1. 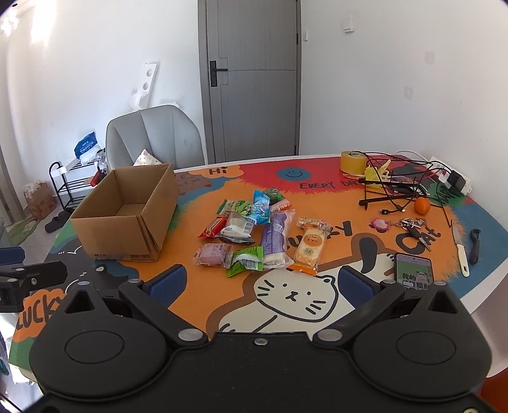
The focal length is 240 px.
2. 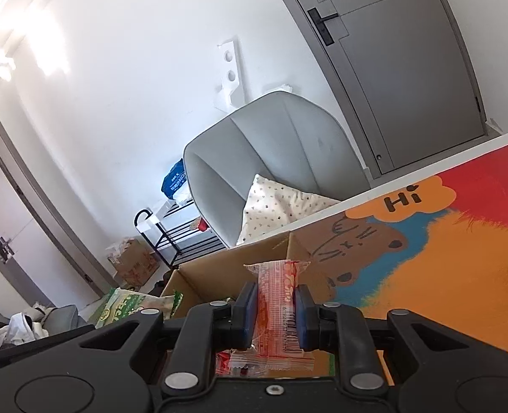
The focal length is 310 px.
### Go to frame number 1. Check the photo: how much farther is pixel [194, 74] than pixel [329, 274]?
approx. 1.30m

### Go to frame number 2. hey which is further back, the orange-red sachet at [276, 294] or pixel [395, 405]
the orange-red sachet at [276, 294]

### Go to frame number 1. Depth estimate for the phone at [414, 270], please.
approx. 0.31m

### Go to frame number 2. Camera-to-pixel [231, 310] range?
approx. 0.10m

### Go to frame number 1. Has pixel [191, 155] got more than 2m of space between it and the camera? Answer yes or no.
no

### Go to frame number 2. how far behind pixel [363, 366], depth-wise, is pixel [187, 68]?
approx. 1.66m

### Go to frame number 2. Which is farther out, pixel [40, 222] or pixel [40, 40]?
pixel [40, 222]

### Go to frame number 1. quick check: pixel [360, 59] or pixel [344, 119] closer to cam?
pixel [360, 59]

